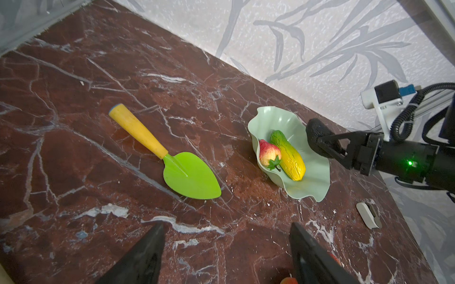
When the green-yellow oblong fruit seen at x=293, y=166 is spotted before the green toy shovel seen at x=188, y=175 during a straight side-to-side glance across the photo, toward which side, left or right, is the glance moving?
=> left
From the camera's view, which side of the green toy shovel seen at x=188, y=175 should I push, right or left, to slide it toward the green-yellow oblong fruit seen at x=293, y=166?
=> left
